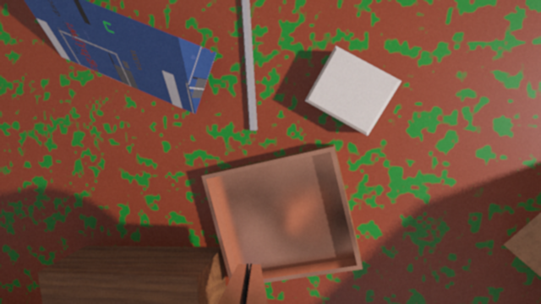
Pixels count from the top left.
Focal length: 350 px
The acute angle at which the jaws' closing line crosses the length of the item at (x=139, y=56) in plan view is 22 degrees.
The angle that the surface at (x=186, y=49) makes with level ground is 90 degrees.
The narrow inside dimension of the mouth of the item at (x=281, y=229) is 0.06 m.
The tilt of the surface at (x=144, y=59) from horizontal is 52 degrees.
